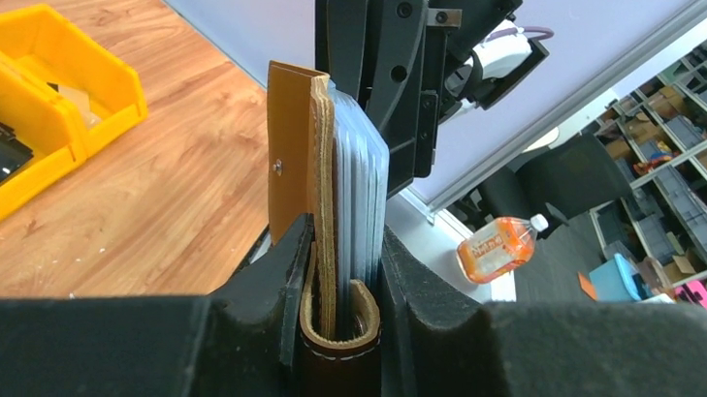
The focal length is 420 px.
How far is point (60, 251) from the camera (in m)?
0.44
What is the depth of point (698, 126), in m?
4.59
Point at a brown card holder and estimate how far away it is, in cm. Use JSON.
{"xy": [338, 360], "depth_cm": 8.7}
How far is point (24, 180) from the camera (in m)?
0.42
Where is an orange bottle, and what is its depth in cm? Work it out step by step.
Pixel: (498, 247)
Edge pixels: (461, 267), (546, 220)
Apparent span = √((546 − 461)² + (267 − 220)²) = 97 px
True span ≈ 20.2 cm
Distance from the camera = focal length × true span ÷ apparent span = 420 × 20.2 ÷ 97 = 87.5 cm
